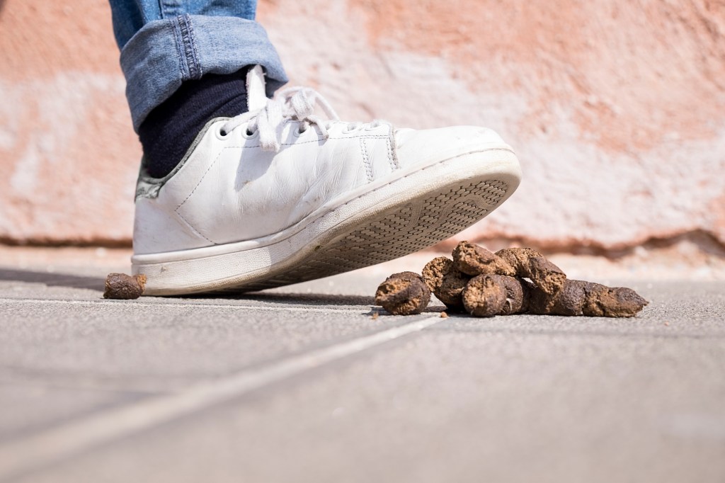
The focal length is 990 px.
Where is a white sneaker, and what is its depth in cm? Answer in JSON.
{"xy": [309, 197], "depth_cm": 67.2}
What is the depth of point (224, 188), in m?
0.706
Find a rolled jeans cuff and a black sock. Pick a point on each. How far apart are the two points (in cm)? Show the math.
Rolled jeans cuff: pixel (192, 57), depth ≈ 71.7 cm
Black sock: pixel (189, 118), depth ≈ 73.5 cm
Gap in the image plane ≈ 4.3 cm
Depth gap = 73.5 - 71.7 = 1.8 cm
Distance = sqrt(gap in the image plane^2 + depth gap^2) = sqrt(4.3^2 + 1.8^2) = 4.7 cm
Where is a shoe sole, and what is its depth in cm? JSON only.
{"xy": [346, 232], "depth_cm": 64.8}
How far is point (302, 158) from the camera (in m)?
0.683
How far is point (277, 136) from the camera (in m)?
0.696
